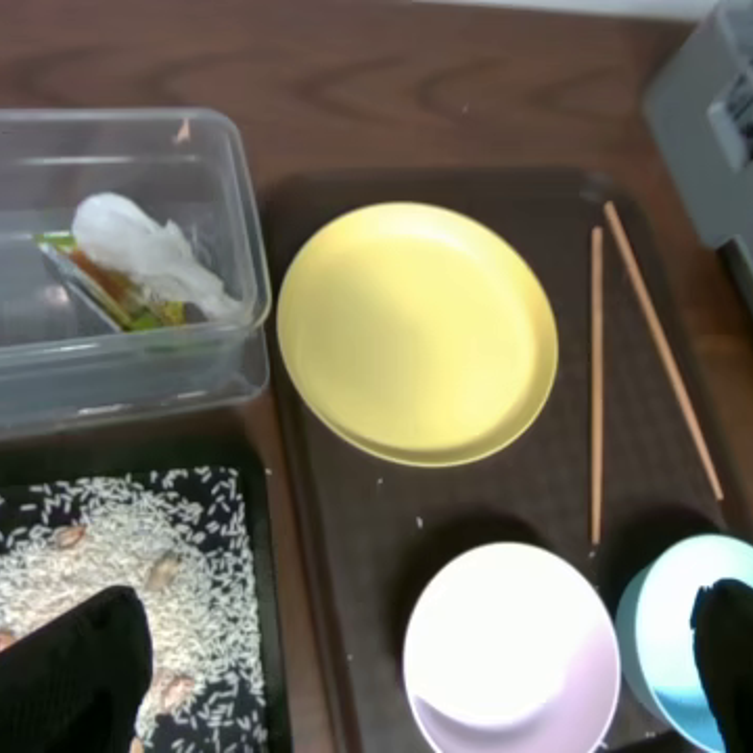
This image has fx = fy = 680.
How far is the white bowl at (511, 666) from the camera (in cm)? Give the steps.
Actual size ≈ 11.4 cm
Edges: (404, 648), (615, 648)
Size in the image = 615 - 404 = 211 px
Distance = focal length × actual size / size in the image = 680 × 11.4 / 211 = 36.7 cm
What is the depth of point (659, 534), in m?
0.45
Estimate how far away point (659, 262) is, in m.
0.52
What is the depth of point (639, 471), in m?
0.46
